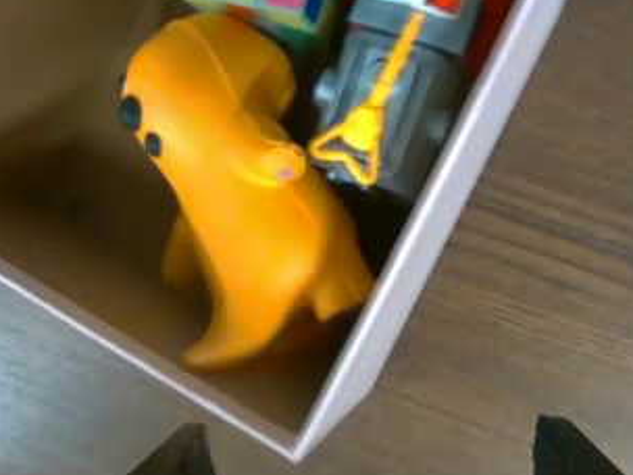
Question: Can you tell how far pixel (511,284) is from the camera?
Answer: 28.4 centimetres

Question: What's the camera's distance to pixel (186,219)?
Answer: 28.5 centimetres

Question: Let me check the distance from pixel (186,219) to pixel (90,273).
Answer: 4.3 centimetres

Question: Give me the depth of pixel (332,82).
Answer: 24.3 centimetres

